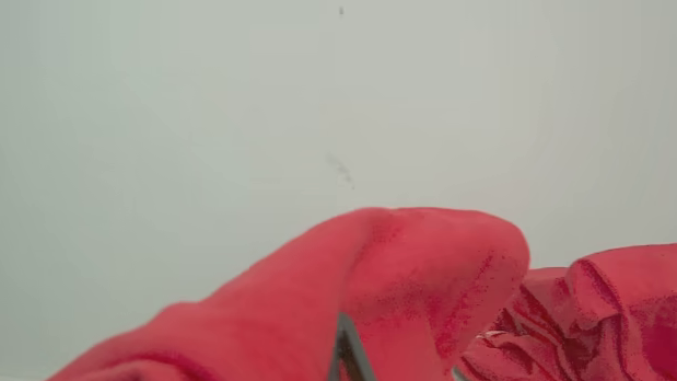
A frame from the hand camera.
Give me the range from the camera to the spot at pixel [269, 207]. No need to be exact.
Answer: It's about 64 centimeters away.
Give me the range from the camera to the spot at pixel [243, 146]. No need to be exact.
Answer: It's about 62 centimeters away.
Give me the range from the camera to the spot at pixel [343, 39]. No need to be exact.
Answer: It's about 59 centimeters away.
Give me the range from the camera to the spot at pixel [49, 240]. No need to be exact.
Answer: It's about 65 centimeters away.
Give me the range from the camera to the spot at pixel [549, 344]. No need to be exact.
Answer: It's about 37 centimeters away.
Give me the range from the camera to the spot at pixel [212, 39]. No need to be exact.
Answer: It's about 59 centimeters away.
